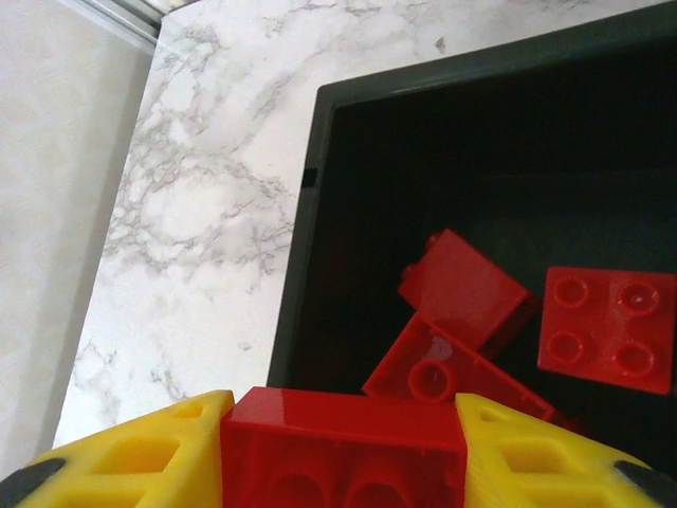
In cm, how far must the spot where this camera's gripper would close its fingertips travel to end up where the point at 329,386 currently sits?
5.5

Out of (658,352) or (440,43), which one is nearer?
(658,352)

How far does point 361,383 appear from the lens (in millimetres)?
161

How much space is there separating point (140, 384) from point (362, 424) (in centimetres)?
31.2

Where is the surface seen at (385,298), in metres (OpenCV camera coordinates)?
(0.019, 0.017, 0.168)

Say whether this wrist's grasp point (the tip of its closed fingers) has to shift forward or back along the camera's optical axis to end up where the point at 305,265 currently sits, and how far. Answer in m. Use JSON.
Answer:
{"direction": "forward", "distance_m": 0.044}

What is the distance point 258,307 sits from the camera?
0.264 metres

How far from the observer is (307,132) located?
0.265 metres

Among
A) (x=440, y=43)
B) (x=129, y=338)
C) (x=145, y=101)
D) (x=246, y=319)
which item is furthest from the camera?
(x=145, y=101)

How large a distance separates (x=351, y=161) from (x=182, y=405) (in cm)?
9.8

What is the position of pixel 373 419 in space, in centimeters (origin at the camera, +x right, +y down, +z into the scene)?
(0.7, 3.0, 7.6)

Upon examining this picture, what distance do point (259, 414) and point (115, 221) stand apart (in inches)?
15.54

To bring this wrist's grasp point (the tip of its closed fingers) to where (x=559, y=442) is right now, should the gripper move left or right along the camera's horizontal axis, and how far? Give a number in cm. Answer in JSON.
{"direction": "right", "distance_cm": 3.7}

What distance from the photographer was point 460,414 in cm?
8.0

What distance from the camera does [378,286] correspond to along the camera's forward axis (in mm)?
163

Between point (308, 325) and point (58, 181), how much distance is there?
1.401ft

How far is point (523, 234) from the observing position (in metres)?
0.171

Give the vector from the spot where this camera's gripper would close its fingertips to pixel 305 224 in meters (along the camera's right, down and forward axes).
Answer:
(-0.012, -0.047, 0.047)

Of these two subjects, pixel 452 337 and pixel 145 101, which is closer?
pixel 452 337

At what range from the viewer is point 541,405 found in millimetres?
124

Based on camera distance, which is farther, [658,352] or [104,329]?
[104,329]

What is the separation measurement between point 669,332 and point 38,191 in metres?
0.513

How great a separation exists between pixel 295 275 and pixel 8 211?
0.414 meters

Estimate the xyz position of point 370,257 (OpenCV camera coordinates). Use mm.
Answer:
(12, 0, 159)

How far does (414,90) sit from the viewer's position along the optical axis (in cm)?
12.6

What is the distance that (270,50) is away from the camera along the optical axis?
0.305 m

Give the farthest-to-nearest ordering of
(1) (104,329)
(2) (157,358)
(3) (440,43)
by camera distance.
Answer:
(1) (104,329) > (2) (157,358) > (3) (440,43)
